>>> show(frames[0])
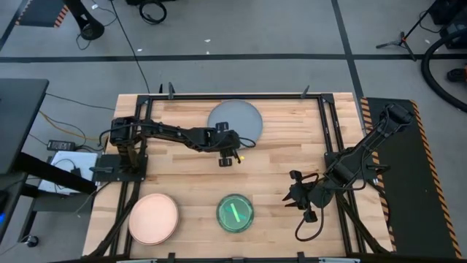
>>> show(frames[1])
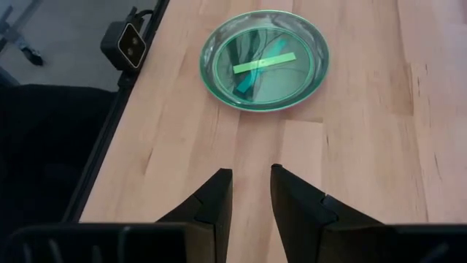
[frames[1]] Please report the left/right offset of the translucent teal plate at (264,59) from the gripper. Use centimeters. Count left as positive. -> -3.0
